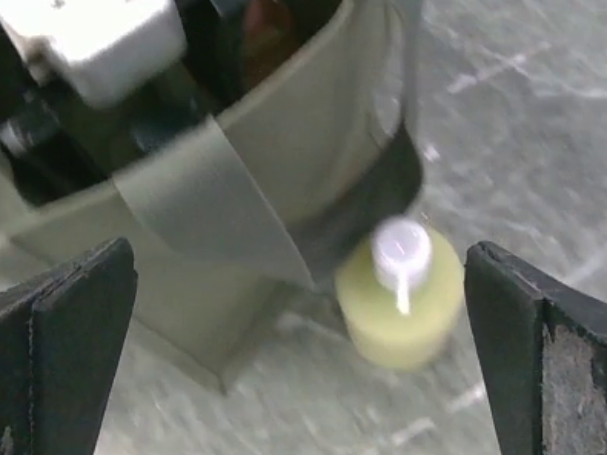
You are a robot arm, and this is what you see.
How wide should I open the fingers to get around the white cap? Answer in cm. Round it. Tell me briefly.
Just about 3 cm.
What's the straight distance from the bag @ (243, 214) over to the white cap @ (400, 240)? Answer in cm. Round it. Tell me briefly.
Close to 11 cm.
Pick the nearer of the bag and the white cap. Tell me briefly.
the bag
